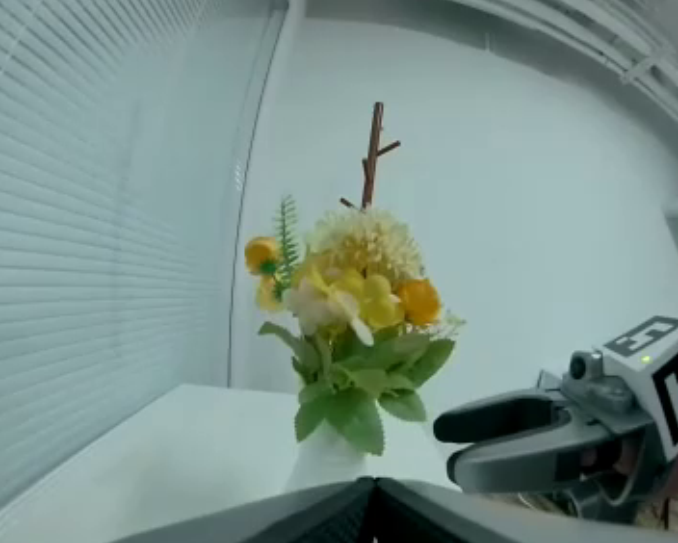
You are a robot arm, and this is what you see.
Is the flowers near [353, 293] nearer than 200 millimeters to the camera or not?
Yes
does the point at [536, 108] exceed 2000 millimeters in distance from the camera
No
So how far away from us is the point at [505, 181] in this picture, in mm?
Around 1325 millimeters.
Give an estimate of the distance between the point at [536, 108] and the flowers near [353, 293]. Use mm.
~1854 millimeters
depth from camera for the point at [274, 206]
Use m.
Roughly 1.295 meters.
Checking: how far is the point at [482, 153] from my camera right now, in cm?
Maybe 133.5 centimeters.
